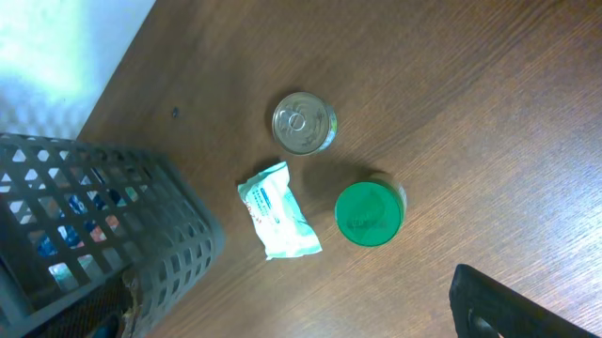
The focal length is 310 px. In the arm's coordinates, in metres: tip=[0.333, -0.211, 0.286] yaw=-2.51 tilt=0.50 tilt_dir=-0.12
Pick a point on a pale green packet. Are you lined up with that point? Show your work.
Pale green packet: pixel (283, 229)
Going straight down, the gripper lands at: (382, 185)
Error right in the image ≈ -0.124 m
Error up in the image ≈ -0.069 m
Image right, in the arm's axes = (cos(yaw), sin(yaw)) = (cos(-2.51), sin(-2.51)) = (-0.807, -0.590)
Image up, in the arm's axes = (-sin(yaw), cos(yaw)) = (0.590, -0.807)
Move = error right × image right + error up × image up = -0.124 × (-0.807, -0.590) + (-0.069) × (0.590, -0.807) = (0.059, 0.129) m
New position = tip + move = (0.333, -0.211) + (0.059, 0.129) = (0.392, -0.082) m
Length of the move = √(0.059² + 0.129²) = 0.142 m
Lined up (within 0.02 m)? 0.142 ≥ 0.02, so no
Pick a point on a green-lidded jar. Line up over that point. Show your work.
Green-lidded jar: pixel (371, 206)
Going straight down, the gripper lands at: (382, 185)
Error right in the image ≈ -0.010 m
Error up in the image ≈ -0.020 m
Image right, in the arm's axes = (cos(yaw), sin(yaw)) = (cos(-2.51), sin(-2.51)) = (-0.807, -0.590)
Image up, in the arm's axes = (-sin(yaw), cos(yaw)) = (0.590, -0.807)
Move = error right × image right + error up × image up = -0.010 × (-0.807, -0.590) + (-0.020) × (0.590, -0.807) = (-0.004, 0.022) m
New position = tip + move = (0.333, -0.211) + (-0.004, 0.022) = (0.329, -0.189) m
Length of the move = √((-0.004)² + 0.022²) = 0.022 m
Lined up before the move (within 0.02 m)? 0.022 ≥ 0.02, so no
